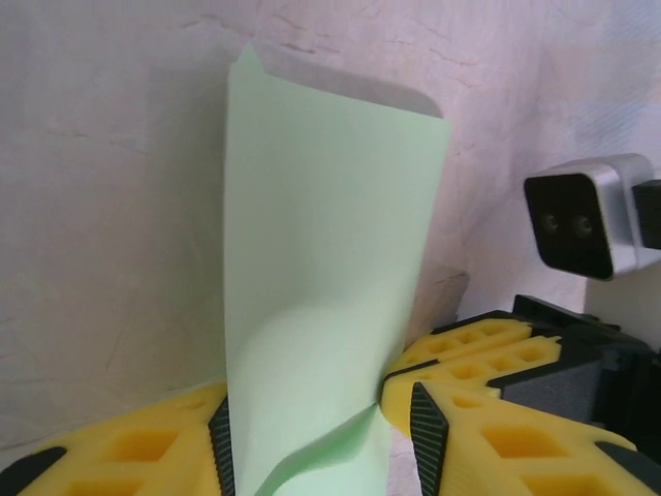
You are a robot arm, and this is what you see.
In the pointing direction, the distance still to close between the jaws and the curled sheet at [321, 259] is 3.2 centimetres.
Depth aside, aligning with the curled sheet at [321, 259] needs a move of 0.2 centimetres to the left and 2.1 centimetres up.
